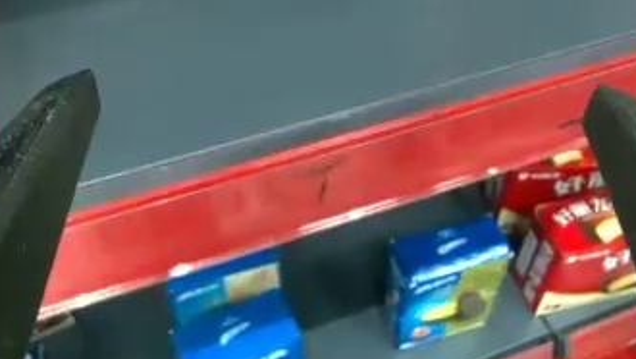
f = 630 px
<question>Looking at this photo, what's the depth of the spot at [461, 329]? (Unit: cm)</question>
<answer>63.3 cm</answer>
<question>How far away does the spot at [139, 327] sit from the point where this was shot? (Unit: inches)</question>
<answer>25.7 in</answer>
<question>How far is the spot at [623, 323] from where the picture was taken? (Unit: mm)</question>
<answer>667 mm</answer>
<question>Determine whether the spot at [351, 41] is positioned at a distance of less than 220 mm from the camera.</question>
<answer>nope</answer>
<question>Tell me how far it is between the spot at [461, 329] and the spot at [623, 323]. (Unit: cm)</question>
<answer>17.2 cm</answer>
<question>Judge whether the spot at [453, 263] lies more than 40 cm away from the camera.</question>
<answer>yep</answer>
